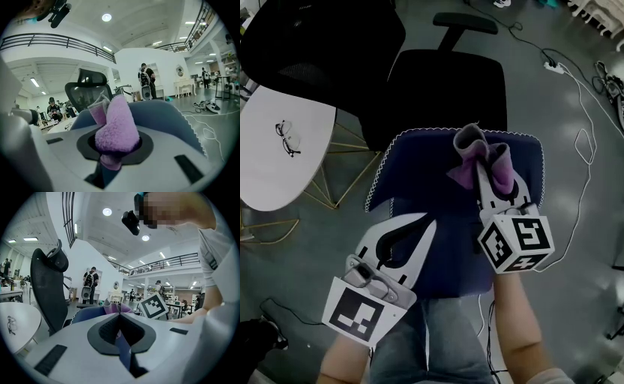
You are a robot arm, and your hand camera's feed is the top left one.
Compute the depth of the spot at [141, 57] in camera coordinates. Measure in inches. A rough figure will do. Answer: ~97 inches
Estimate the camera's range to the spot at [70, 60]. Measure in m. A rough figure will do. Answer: ~1.38 meters
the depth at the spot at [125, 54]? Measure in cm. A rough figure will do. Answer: ~293 centimeters
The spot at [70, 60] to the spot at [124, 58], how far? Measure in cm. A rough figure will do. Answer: ~276 centimeters
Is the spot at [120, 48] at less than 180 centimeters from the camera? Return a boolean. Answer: false
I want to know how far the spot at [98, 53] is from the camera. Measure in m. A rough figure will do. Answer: ~2.44 meters
